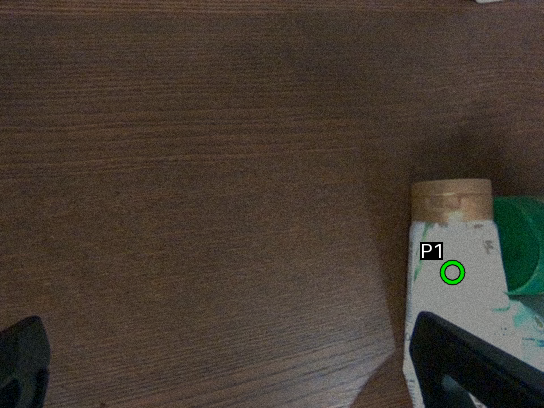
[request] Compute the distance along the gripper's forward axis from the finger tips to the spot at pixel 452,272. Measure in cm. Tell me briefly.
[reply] About 11.8 centimeters, forward only.
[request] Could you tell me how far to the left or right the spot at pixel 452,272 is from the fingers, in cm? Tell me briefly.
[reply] Looks like 14.0 centimeters right.
